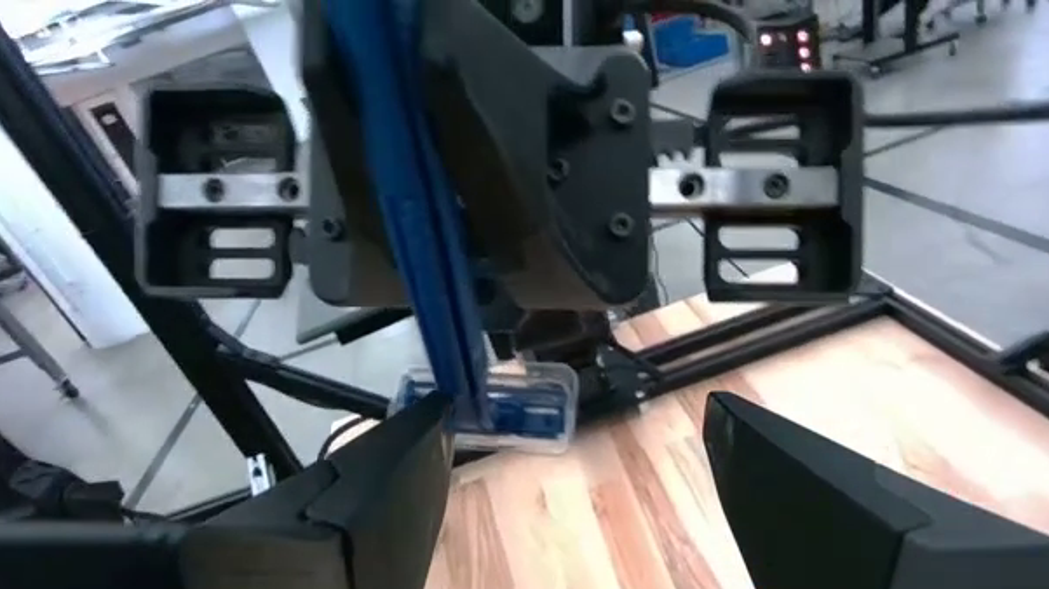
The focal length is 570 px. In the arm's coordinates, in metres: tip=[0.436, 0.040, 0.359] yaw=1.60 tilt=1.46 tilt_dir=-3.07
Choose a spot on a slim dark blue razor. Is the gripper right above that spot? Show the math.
Slim dark blue razor: at (426, 244)
Where the gripper would land: (582, 412)
Offset right in the image ≈ -0.014 m
Offset up in the image ≈ -0.002 m
Image right, in the arm's axes = (cos(yaw), sin(yaw)) = (cos(1.60), sin(1.60)) = (-0.029, 1.000)
Image up, in the arm's axes = (-sin(yaw), cos(yaw)) = (-1.000, -0.029)
Move = offset right × image right + offset up × image up = -0.014 × (-0.029, 1.000) + (-0.002) × (-1.000, -0.029) = (0.002, -0.014) m
Goal = tip + move = (0.436, 0.040) + (0.002, -0.014) = (0.438, 0.026) m
Length of the move = √(0.002² + (-0.014)²) = 0.014 m
Lined up (within 0.02 m)? 0.014 < 0.02, so yes
